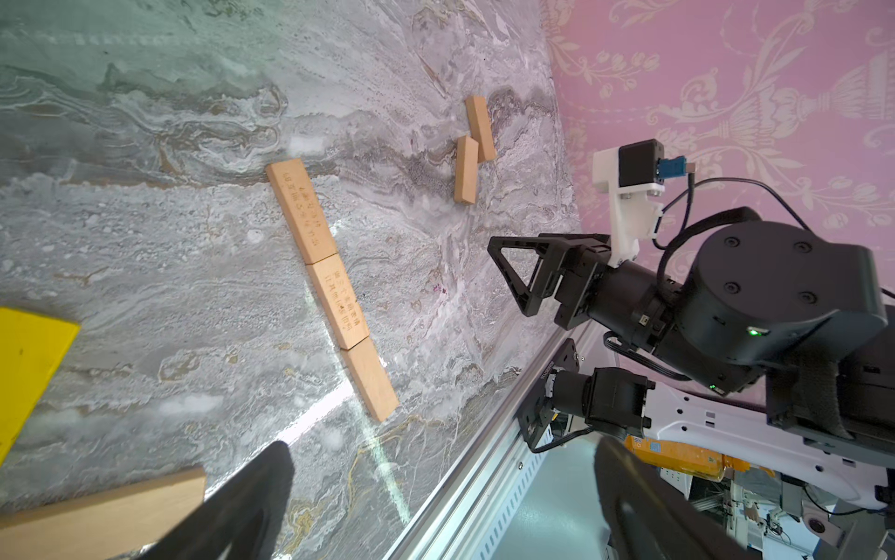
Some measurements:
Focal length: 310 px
Lining my fingers up with the slanted wood block at pixel (x=477, y=108) takes a sideways move of 0.04 m right.
Measured sideways from the fingers, the position of the tan wood building block at pixel (x=361, y=358) is 0.07 m left.
Measured along the approach axis, the fingertips are short of the slanted wood block at pixel (x=477, y=108) by 0.38 m.
To point right at the slanted wood block at pixel (x=477, y=108), the image-frame shift for the gripper is up.
